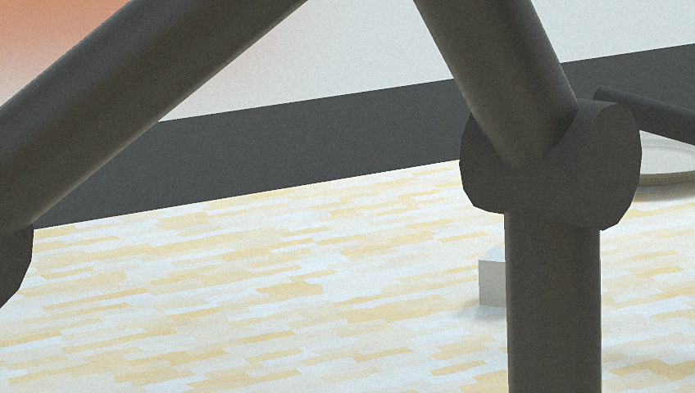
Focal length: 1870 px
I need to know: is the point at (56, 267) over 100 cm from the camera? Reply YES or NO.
YES.
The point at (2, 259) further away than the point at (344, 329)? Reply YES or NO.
NO.
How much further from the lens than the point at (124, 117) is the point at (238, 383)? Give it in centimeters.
35.1 cm.
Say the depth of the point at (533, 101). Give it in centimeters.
87.8 cm.
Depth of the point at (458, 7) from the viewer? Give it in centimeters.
83.4 cm.
